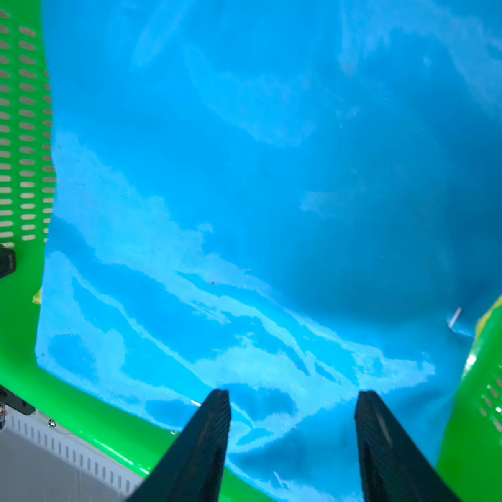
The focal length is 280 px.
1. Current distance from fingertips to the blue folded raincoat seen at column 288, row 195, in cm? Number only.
7.7
